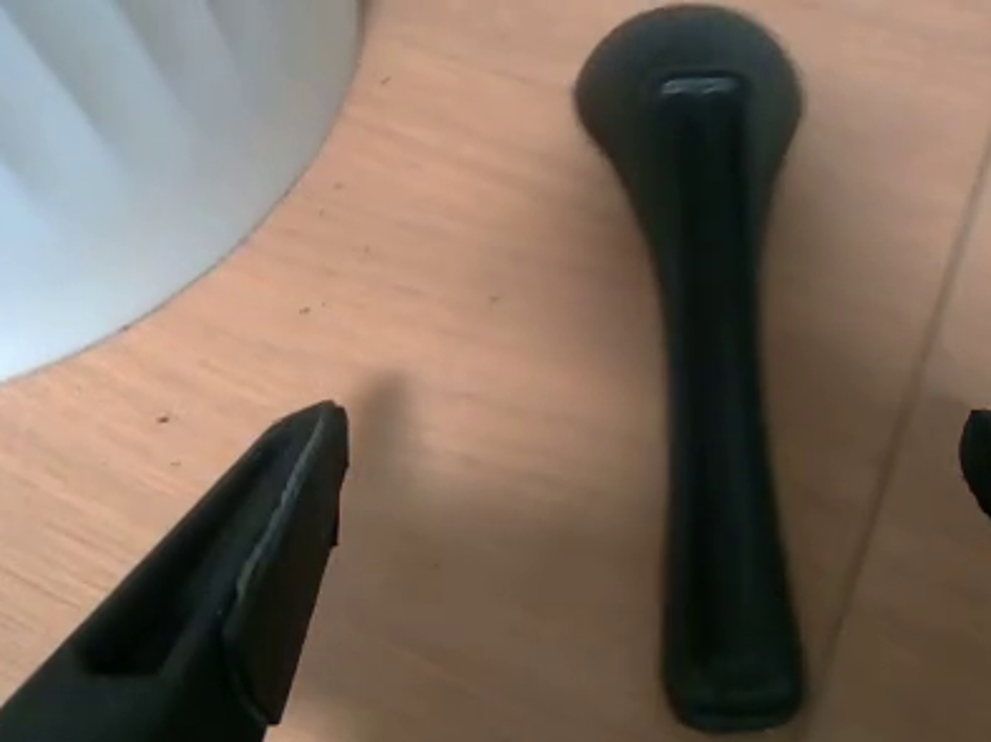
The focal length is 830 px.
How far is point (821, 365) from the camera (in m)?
0.163
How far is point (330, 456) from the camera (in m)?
0.120
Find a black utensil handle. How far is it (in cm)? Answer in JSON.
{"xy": [735, 665], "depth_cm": 13.1}
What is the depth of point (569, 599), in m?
0.143
